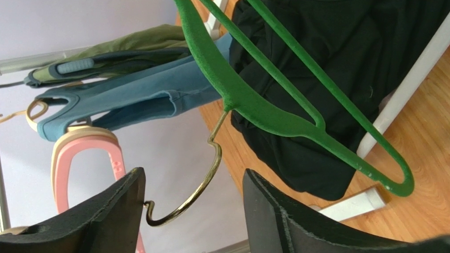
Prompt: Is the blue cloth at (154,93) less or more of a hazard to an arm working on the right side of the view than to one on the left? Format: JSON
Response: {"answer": "less"}

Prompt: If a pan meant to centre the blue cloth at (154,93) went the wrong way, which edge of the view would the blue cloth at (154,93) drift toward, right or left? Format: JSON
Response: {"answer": "left"}

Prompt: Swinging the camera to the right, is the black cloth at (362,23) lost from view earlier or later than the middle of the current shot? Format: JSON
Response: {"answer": "later"}

